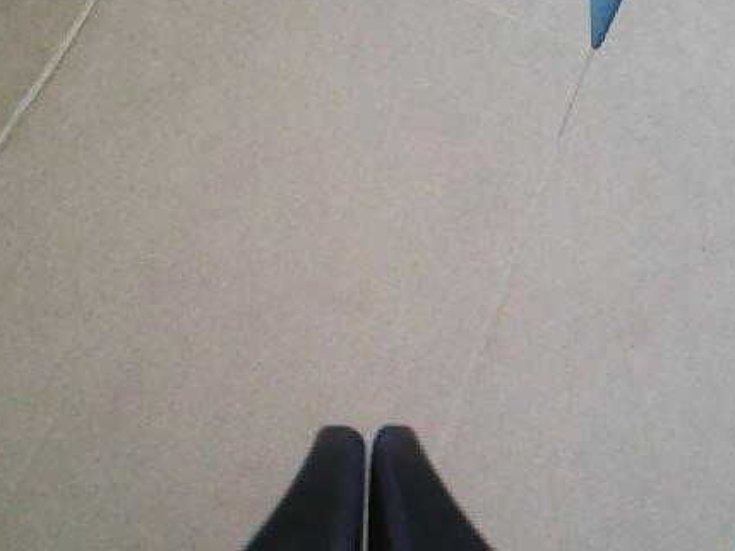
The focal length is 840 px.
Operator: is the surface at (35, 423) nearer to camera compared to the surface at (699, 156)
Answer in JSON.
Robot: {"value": true}
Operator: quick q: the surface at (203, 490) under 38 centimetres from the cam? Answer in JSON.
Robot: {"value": true}
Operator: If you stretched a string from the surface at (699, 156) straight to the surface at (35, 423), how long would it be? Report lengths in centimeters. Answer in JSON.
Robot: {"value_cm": 25.5}
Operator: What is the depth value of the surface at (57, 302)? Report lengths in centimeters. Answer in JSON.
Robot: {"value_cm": 28.2}
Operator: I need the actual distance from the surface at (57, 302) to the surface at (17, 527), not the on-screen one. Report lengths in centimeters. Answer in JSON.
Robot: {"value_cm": 7.2}
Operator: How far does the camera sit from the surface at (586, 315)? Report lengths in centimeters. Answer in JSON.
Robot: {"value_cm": 29.9}
